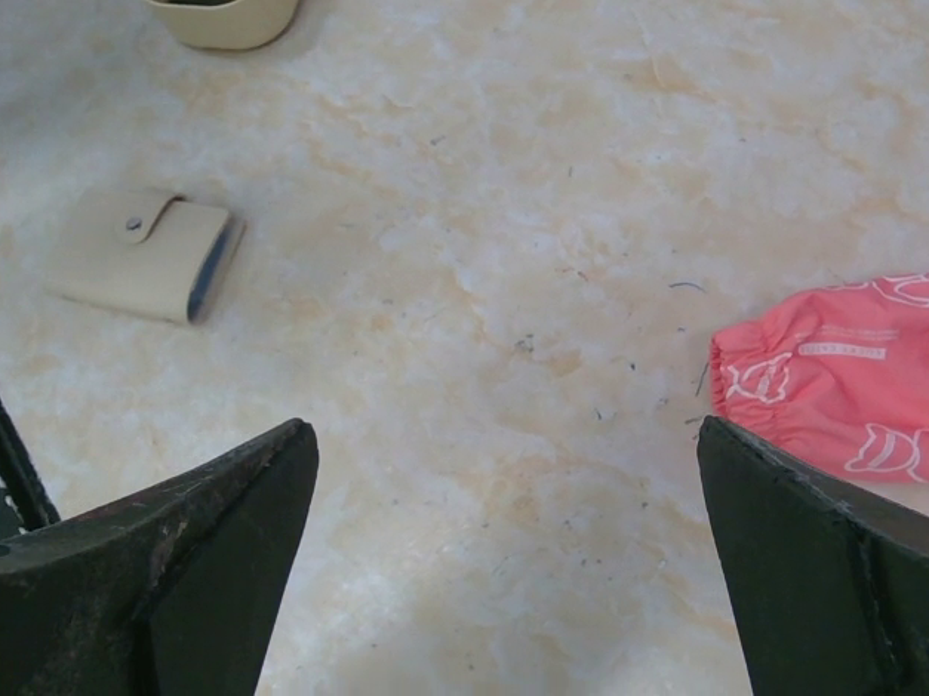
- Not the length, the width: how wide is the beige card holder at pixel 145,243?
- 7.8 cm
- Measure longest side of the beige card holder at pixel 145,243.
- 11.0 cm
